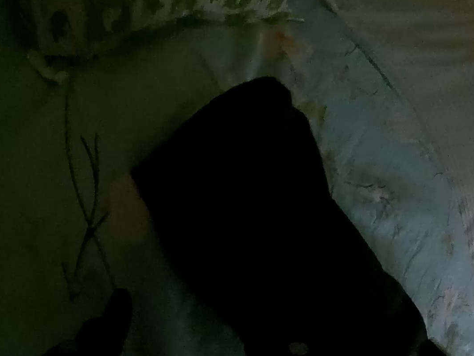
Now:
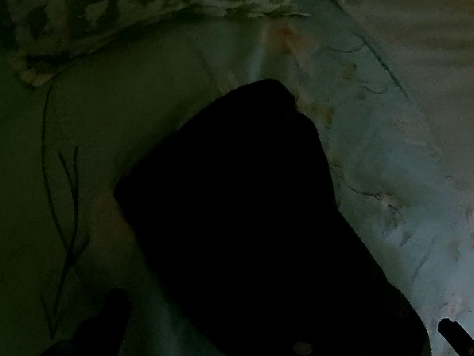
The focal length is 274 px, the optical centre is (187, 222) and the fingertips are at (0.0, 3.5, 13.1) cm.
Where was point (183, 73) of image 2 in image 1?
[187, 73]
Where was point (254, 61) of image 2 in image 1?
[252, 62]
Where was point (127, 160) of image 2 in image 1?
[143, 147]
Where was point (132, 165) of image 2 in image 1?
[143, 152]
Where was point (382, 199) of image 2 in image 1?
[374, 191]
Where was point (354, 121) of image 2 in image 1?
[346, 119]
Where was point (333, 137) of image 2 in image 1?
[326, 133]
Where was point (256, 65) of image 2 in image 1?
[254, 66]
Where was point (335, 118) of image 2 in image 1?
[328, 116]
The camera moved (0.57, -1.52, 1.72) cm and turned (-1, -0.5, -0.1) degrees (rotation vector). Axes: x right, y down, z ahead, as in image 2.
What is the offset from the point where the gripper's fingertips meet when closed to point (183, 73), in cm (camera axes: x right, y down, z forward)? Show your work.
Match in image 1: (187, 73)
Lens distortion: too large to triangulate
Depth by eye ≈ 18.3 cm
Right of the camera ≈ -0.3 cm
Down from the camera ≈ -11.2 cm
Offset = (right, down, depth) − fingertips = (-0.3, -11.2, 18.3) − (0.0, 3.5, 13.1) = (-0.3, -14.7, 5.2) cm
Is that point where the fingertips would close? no
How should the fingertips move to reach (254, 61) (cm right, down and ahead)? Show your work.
Match in image 1: (252, 62)
Lens distortion: too large to triangulate
Depth by eye ≈ 21.2 cm
Right of the camera ≈ 6.1 cm
Down from the camera ≈ -14.6 cm
Offset = (right, down, depth) − fingertips = (6.1, -14.6, 21.2) − (0.0, 3.5, 13.1) = (6.1, -18.1, 8.1) cm
Is that point where the fingertips would close? no
